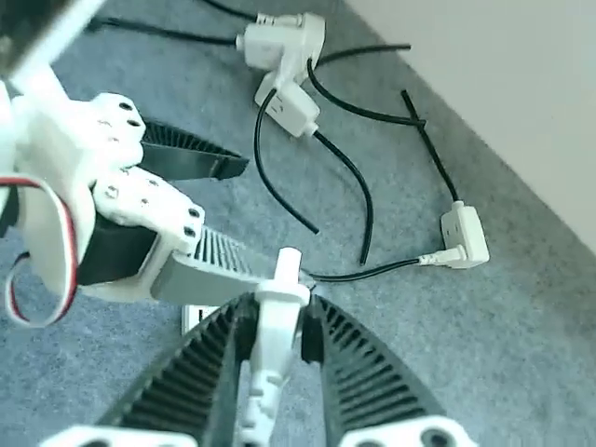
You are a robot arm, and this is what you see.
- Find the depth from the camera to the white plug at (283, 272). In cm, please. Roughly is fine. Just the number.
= 12
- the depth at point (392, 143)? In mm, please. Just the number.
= 391
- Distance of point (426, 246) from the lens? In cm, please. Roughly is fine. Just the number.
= 36
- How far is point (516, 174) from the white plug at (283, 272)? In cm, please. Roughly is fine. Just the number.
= 40
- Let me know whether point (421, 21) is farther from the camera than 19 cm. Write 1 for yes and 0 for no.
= 1
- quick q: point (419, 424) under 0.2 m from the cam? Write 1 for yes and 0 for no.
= 1
